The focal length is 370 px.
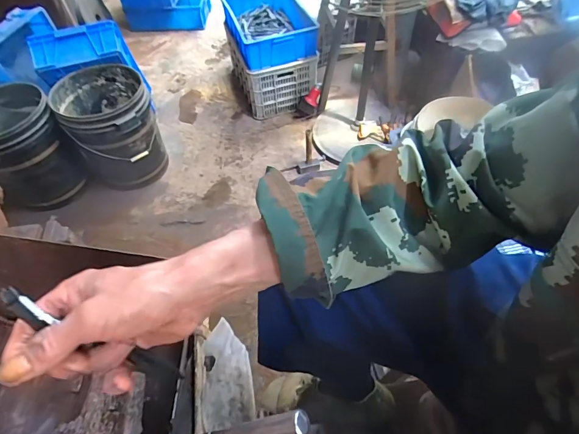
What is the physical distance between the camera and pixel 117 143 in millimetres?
1491

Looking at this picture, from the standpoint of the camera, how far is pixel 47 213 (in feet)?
5.299

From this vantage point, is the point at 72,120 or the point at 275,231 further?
the point at 72,120

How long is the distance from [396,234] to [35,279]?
433 mm

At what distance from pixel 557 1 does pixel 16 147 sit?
7.210 ft

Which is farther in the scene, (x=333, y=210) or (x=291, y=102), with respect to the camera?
(x=291, y=102)

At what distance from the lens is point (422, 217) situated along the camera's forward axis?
12.90 inches

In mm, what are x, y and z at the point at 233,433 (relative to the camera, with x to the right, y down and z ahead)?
(-47, 180, 307)

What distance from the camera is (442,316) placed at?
0.387m

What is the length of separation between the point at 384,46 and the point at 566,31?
2.456 feet

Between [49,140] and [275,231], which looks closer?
[275,231]

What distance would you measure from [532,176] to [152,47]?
283.3 centimetres

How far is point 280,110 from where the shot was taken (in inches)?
80.51

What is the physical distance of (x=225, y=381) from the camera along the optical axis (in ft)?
1.808

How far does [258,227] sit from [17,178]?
169.7 centimetres

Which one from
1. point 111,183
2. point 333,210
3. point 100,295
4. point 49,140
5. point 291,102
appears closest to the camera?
point 100,295

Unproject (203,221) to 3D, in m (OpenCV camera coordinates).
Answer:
(-0.367, 0.019, 1.571)

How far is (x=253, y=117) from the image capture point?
2108 millimetres

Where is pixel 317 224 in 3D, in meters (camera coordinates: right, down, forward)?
(0.022, 0.006, 0.287)

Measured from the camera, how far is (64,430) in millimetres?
344

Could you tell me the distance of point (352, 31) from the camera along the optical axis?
2.307m

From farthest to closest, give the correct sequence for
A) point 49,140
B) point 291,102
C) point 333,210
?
point 291,102, point 49,140, point 333,210

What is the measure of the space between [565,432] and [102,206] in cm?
178.0
